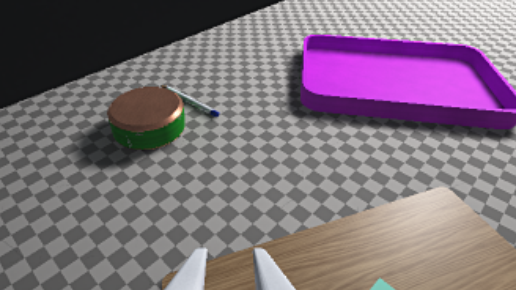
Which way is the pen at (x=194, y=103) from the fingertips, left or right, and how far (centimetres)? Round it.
left 5 cm

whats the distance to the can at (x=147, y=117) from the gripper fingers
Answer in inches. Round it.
roughly 10 in

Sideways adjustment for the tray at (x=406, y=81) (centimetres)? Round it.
right 25 cm

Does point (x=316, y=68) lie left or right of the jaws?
right

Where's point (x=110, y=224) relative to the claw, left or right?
left

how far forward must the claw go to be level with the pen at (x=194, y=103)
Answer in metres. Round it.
roughly 0.30 m

